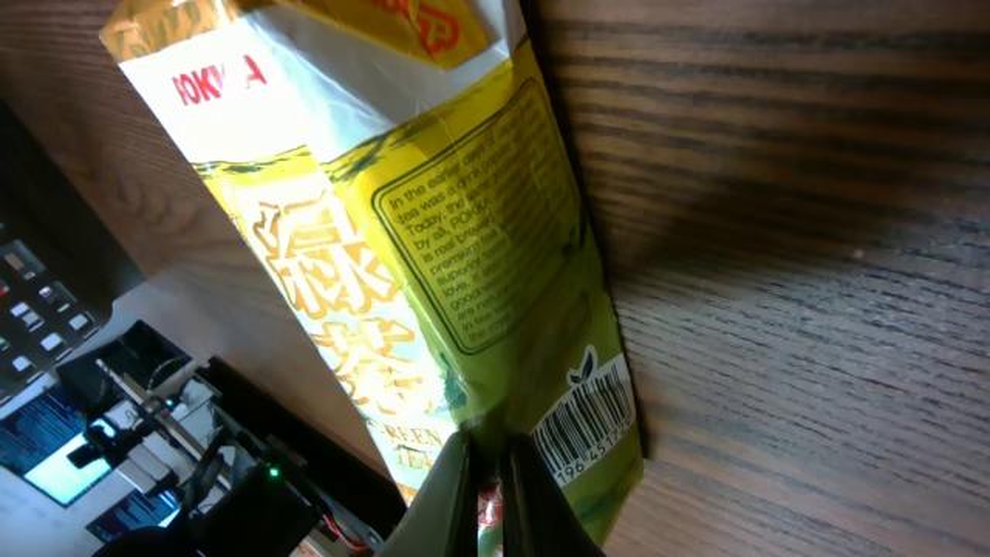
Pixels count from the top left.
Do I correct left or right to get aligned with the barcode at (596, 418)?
Right
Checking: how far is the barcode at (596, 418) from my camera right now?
10.8 centimetres
